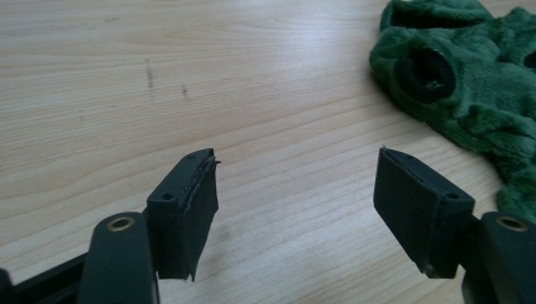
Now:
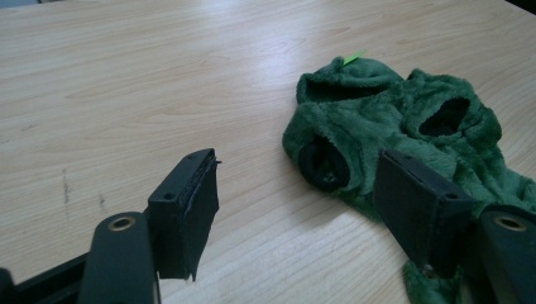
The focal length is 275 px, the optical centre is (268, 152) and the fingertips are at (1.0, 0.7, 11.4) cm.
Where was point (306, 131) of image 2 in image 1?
[401, 46]
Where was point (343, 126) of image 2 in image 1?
[442, 45]
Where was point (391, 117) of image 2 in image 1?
[487, 49]
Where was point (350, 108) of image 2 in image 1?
[443, 36]
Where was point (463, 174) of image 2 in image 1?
out of view
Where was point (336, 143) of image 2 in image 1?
[442, 53]
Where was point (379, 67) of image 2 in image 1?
[474, 1]
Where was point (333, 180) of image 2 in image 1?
[437, 86]
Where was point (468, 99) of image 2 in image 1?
out of view
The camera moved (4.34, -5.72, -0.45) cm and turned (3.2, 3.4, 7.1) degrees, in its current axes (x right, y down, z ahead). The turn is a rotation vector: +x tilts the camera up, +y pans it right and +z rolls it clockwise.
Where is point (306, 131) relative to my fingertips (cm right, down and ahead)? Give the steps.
Same point in image 1: (401, 46)
Lens distortion: small
With the camera's turn undone = (401, 46) rotated by (-3.2, -3.4, -7.1) degrees = (367, 52)
Parallax in y = 52 - 131 = -79 px
Pixels from centre = 52 - 152 = -100 px
Depth = (focal length × move down - pixels from centre × move ahead) / parallax = (275 × (-5.72) - (-100) × (-0.45)) / (-79) = (-1573 - 45) / (-79) = -1618 / (-79) = 20.5 cm
Right of the camera = (x - centre x) × depth / focal length = (306 - 268) × 20.5 / 275 = 2.8 cm
Down from the camera = (y - centre y) × depth / focal length = (131 - 152) × 20.5 / 275 = -1.6 cm
From the fingertips = (right, down, depth) - fingertips = (2.8, -1.6, 20.5) - (1.0, 0.7, 11.4) = (1.8, -2.3, 9.1) cm
Is that point where the fingertips would close? no
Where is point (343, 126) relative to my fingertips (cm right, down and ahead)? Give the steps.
Same point in image 1: (442, 45)
Lens distortion: small
With the camera's turn undone = (442, 45) rotated by (-3.2, -3.4, -7.1) degrees = (404, 47)
Parallax in y = 47 - 126 = -79 px
Pixels from centre = 47 - 152 = -105 px
Depth = (focal length × move down - pixels from centre × move ahead) / parallax = (275 × (-5.72) - (-105) × (-0.45)) / (-79) = (-1573 - 47.25) / (-79) = -1620.25 / (-79) = 20.5 cm
Right of the camera = (x - centre x) × depth / focal length = (343 - 268) × 20.5 / 275 = 5.6 cm
Down from the camera = (y - centre y) × depth / focal length = (126 - 152) × 20.5 / 275 = -1.9 cm
From the fingertips = (right, down, depth) - fingertips = (5.6, -1.9, 20.5) - (1.0, 0.7, 11.4) = (4.6, -2.6, 9.1) cm
Is that point where the fingertips would close? no
